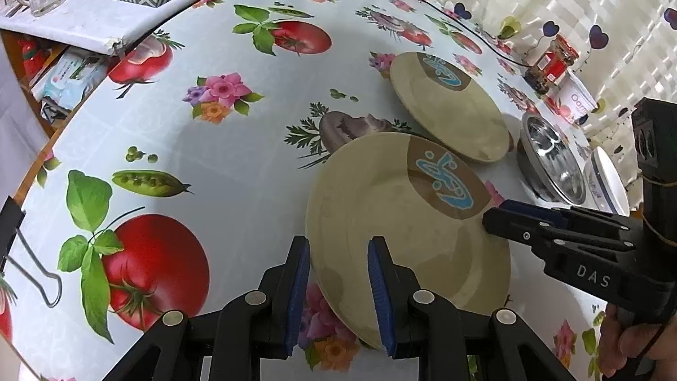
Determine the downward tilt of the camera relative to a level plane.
56 deg
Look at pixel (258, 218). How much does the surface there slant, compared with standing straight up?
90 deg
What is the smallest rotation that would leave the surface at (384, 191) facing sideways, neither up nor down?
76 deg
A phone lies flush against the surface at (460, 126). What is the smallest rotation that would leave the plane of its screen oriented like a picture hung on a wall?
88 deg
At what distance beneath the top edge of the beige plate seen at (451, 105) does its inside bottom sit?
12 mm
